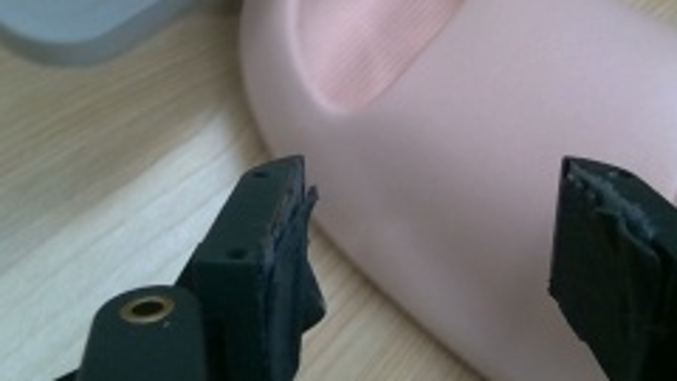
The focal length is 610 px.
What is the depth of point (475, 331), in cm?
17.0
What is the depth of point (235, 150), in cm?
18.9
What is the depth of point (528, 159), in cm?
15.3
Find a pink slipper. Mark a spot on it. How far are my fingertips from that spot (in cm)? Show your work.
Where the fingertips would meet: at (427, 208), depth ≈ 11.2 cm
Pink slipper: at (449, 69), depth ≈ 16.1 cm
Forward = object depth - fingertip depth = 16.1 - 11.2 = 4.9 cm
Right of the fingertips ≈ 1.0 cm
Down from the fingertips ≈ -3.6 cm
Straight-line distance = sqrt(forward^2 + right^2 + down^2) = sqrt(4.9^2 + 1.0^2 + (-3.6)^2) = 6.2 cm
